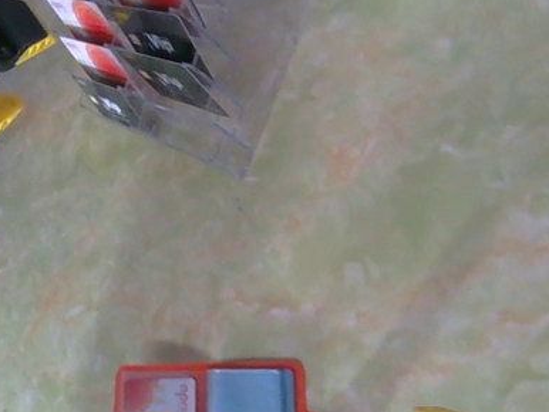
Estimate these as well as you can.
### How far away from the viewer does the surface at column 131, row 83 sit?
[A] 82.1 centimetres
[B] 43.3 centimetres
[B] 43.3 centimetres

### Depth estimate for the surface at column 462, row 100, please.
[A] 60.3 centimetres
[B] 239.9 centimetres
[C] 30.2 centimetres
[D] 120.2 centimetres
[C] 30.2 centimetres

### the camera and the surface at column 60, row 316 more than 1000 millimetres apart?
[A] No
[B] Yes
[A] No

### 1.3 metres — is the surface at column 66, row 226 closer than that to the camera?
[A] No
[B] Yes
[B] Yes

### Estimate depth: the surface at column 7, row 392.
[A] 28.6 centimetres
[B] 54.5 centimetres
[B] 54.5 centimetres

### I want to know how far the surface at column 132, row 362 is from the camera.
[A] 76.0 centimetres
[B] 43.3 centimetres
[B] 43.3 centimetres

